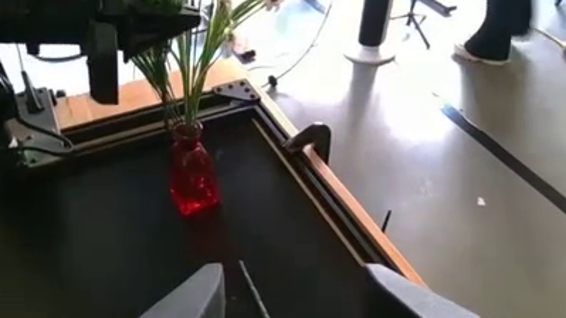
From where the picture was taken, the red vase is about 56.0 cm away.
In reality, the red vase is 5.1 cm wide.
